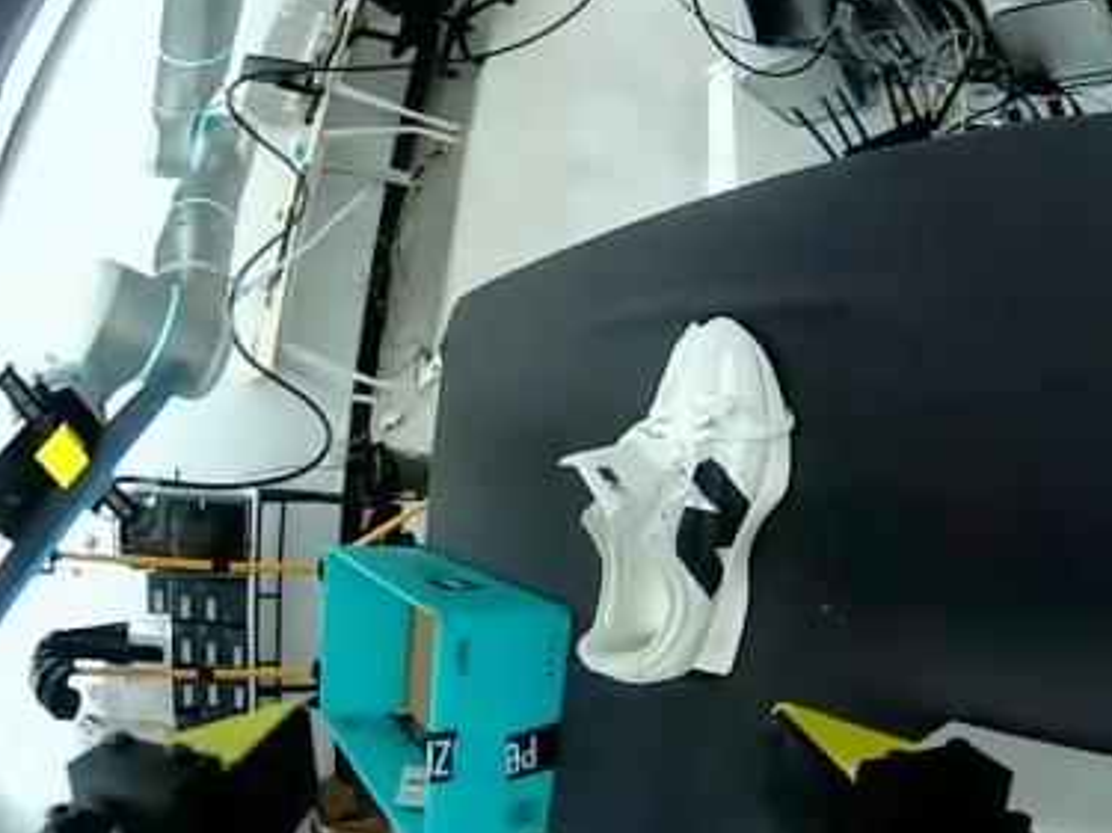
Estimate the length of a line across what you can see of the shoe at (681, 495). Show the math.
Actual size ≈ 24.3 cm
Opposite edges: (669, 361), (697, 668)
Size in pixels = √((697 − 669)² + (668 − 361)²) = 308 px
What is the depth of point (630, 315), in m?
0.61
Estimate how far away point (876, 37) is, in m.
0.83
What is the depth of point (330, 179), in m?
3.21
